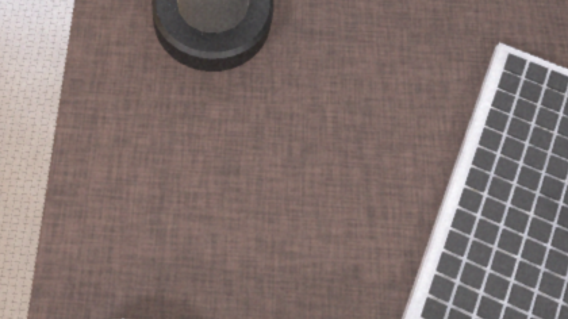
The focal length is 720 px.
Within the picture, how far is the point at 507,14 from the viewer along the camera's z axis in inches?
26.73

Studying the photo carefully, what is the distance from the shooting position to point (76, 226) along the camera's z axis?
0.573 meters

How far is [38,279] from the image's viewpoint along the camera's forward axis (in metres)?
0.557

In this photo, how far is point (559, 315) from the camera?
0.584 meters

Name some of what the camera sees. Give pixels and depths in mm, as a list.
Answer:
- keyboard (513, 260): 591 mm

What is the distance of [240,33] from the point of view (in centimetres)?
60.3
